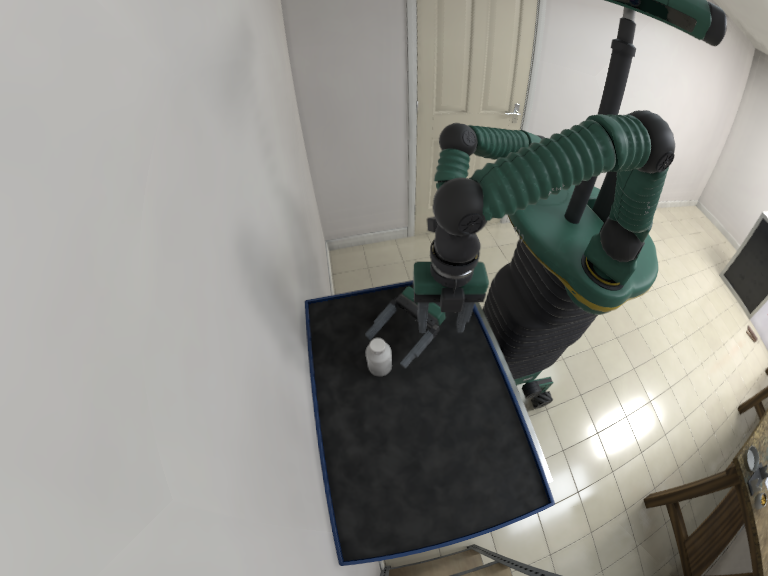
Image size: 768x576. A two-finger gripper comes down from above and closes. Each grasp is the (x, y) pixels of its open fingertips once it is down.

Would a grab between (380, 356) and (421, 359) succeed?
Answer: No

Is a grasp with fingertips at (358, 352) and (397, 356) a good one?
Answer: Yes

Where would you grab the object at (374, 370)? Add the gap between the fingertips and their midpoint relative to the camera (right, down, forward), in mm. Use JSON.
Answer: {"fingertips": [[358, 355], [397, 351]], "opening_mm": 86, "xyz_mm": [-13, 143, 676]}

